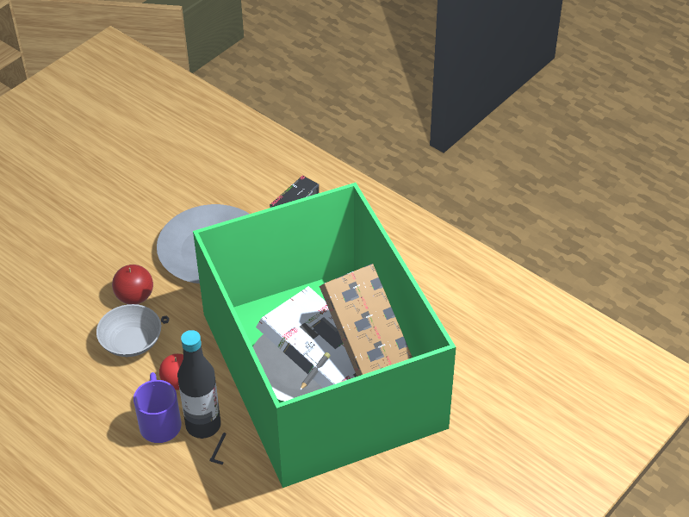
1. Check whether the width of the bowl seen at x=128, y=330 is under 0.05 meters.
nope
2. Longest visible extent of the mug? Round it.
approx. 0.1 meters
3. How far does the camera sit from the mug? Round it.
approx. 2.3 meters
4. Does the mug stretch wider than 0.027 meters?
yep
